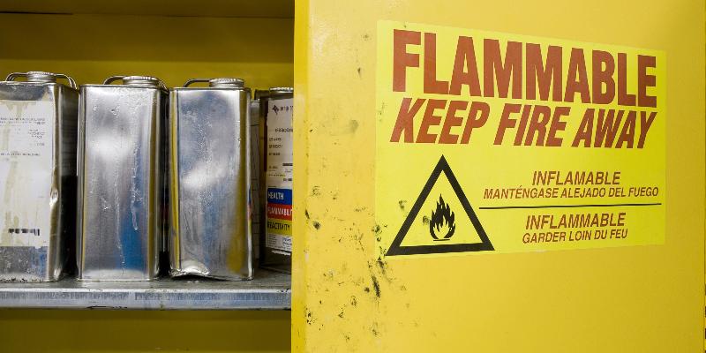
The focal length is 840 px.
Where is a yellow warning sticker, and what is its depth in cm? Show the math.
Position in the image: (515, 143)
Endpoints: (378, 132), (664, 153)
Apparent span = sqrt((664 - 378)^2 + (153 - 132)^2) = 287 px
True span ≈ 31.9 cm
Distance = focal length * true span / apparent span = 840 * 31.9 / 287 = 93.4 cm
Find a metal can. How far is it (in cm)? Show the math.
Position in the image: (121, 178)
Endpoints: (117, 279), (126, 76)
Apparent span = sqrt((126 - 117)^2 + (279 - 76)^2) = 203 px
True span ≈ 24.8 cm
Distance = focal length * true span / apparent span = 840 * 24.8 / 203 = 102.6 cm
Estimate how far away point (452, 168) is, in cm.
90.6
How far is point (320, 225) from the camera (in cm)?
86.5
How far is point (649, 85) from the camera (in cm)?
100.9
